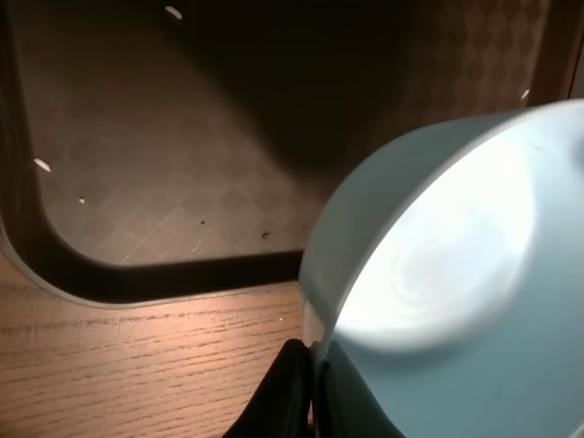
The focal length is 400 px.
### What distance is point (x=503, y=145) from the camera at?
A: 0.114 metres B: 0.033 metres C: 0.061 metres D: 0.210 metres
A: 0.114 metres

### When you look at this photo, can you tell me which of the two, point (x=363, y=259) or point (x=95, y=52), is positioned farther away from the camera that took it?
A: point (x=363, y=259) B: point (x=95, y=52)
B: point (x=95, y=52)

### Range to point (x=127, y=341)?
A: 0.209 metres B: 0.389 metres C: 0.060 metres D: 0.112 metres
A: 0.209 metres

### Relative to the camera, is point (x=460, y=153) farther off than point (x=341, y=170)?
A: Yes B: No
B: No

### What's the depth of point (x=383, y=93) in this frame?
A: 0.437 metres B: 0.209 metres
B: 0.209 metres

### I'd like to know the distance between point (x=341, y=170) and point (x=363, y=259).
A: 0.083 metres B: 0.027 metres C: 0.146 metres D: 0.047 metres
C: 0.146 metres

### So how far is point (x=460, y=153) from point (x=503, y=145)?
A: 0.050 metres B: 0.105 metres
A: 0.050 metres

